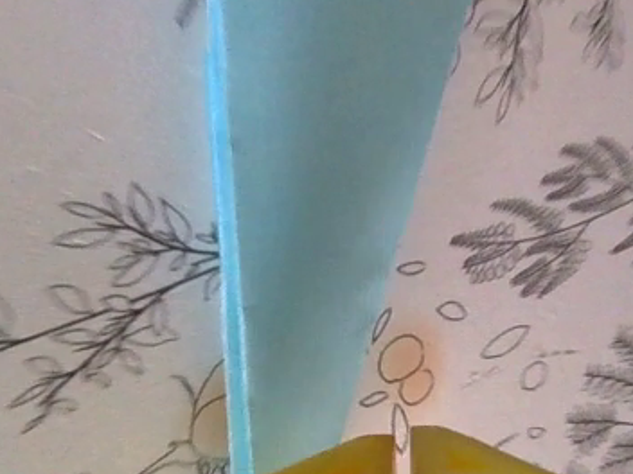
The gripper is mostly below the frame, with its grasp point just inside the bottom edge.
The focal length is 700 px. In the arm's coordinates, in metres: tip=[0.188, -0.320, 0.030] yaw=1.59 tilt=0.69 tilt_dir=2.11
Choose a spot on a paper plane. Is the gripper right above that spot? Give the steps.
Paper plane: at (331, 99)
Spot straight below the gripper: (335, 418)
Offset right in the image ≈ 0.000 m
Offset up in the image ≈ 0.049 m
Image right, in the arm's axes = (cos(yaw), sin(yaw)) = (cos(1.59), sin(1.59)) = (-0.019, 1.000)
Image up, in the arm's axes = (-sin(yaw), cos(yaw)) = (-1.000, -0.019)
Move = offset right × image right + offset up × image up = 0.000 × (-0.019, 1.000) + 0.049 × (-1.000, -0.019) = (-0.049, -0.001) m
Target = tip + move = (0.188, -0.320) + (-0.049, -0.001) = (0.139, -0.321) m
Distance to move = √((-0.049)² + (-0.001)²) = 0.049 m
Lined up (within 0.02 m)? 0.049 ≥ 0.02, so no
